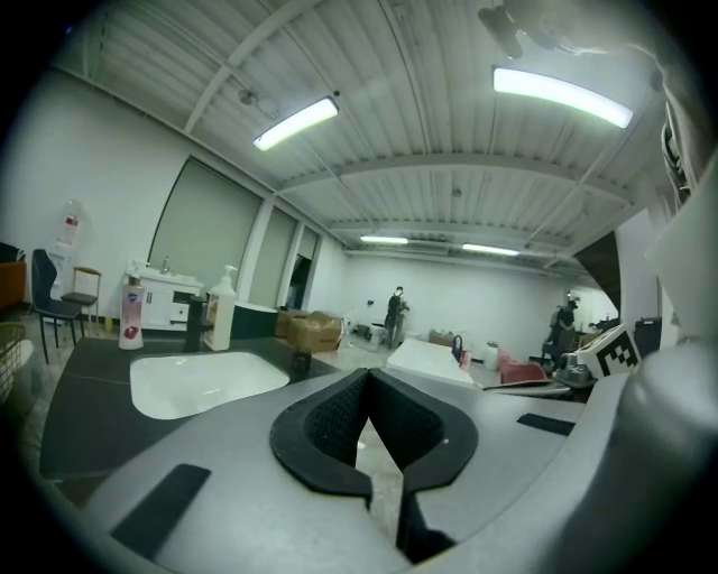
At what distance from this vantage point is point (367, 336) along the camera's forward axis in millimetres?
4671

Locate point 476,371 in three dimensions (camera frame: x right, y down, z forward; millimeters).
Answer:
(2447, 1859, 3084)

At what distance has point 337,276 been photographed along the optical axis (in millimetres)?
5291

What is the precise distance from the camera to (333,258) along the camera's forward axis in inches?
199.22

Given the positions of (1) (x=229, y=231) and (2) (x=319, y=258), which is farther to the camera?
(2) (x=319, y=258)

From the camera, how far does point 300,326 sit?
2662 mm

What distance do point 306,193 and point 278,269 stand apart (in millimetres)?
1753

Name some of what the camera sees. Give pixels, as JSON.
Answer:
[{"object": "sink", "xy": [202, 383]}, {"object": "bottle", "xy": [132, 318]}]

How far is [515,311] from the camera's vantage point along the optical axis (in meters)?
3.56

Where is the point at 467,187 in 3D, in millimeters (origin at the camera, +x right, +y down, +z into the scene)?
(1537, -1477, 2090)

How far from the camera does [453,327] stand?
4130 mm

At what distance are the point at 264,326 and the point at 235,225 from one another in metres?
1.89

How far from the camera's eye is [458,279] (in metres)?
4.30

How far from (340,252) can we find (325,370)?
495.5 cm

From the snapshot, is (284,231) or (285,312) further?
(284,231)

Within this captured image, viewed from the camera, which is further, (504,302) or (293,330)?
(504,302)

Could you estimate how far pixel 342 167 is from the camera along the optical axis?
2.23 m

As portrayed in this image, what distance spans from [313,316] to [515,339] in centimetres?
496.1
